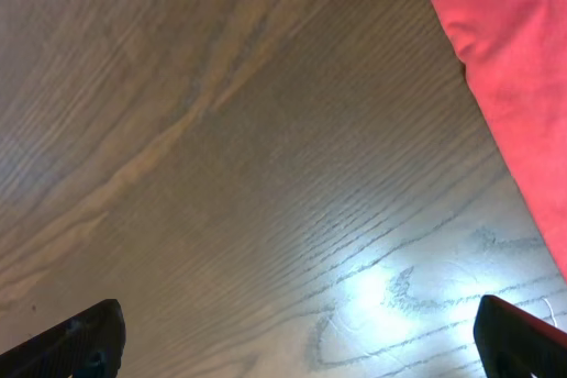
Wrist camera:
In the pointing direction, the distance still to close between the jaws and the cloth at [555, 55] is 144 mm.
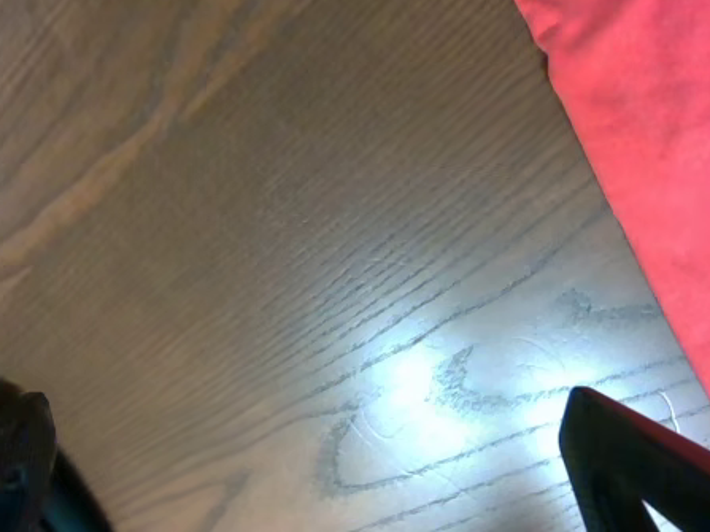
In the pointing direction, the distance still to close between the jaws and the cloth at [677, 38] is 145 mm.
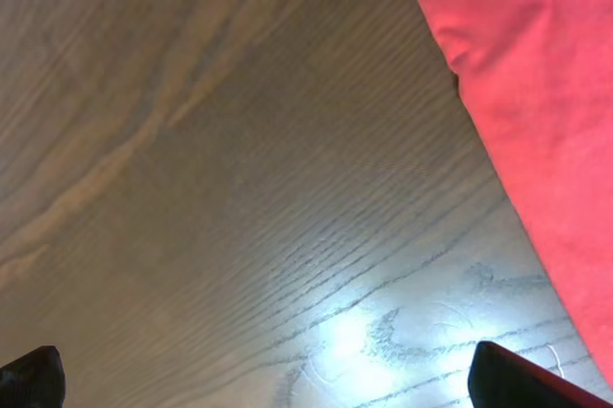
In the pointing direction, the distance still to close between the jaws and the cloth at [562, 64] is 146 mm.
